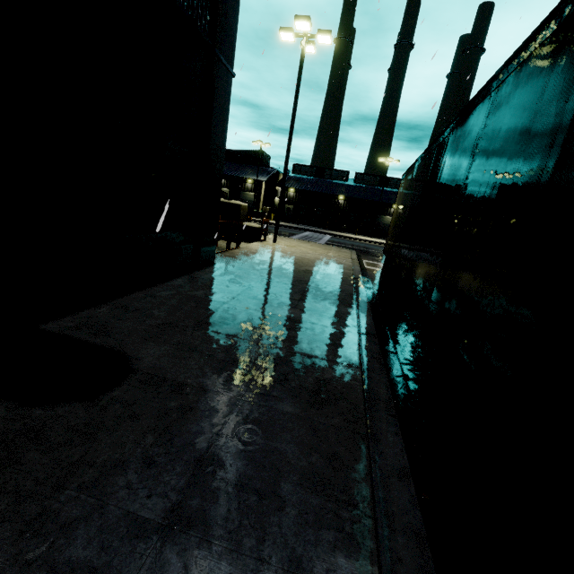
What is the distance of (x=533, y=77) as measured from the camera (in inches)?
95.0

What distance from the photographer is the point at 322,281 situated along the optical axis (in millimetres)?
8672

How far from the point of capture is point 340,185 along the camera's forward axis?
50.6 metres

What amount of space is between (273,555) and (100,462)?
51.6 inches

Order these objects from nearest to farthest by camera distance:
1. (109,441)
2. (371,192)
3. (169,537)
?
(169,537), (109,441), (371,192)

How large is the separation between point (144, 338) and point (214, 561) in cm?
273

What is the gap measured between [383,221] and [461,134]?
167 feet

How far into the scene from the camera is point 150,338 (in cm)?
374

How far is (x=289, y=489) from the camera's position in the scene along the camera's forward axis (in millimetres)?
2041

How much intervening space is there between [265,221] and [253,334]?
38.7ft

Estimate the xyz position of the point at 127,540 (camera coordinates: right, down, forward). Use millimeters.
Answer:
(-884, 1407, 1594)

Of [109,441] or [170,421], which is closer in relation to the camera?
[109,441]

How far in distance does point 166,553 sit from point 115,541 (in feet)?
0.96

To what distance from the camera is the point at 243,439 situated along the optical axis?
2.41m

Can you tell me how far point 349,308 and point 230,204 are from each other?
10.7m

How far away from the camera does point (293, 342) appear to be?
433 cm

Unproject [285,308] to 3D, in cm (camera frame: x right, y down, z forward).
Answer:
(-3, 44, 571)

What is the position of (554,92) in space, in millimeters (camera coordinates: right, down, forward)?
(1915, -1389, 2053)

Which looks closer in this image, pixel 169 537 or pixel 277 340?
pixel 169 537

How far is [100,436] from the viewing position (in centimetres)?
221

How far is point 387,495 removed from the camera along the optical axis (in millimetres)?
2092

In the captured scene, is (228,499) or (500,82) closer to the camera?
(228,499)

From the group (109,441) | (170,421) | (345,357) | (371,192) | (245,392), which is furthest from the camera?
(371,192)
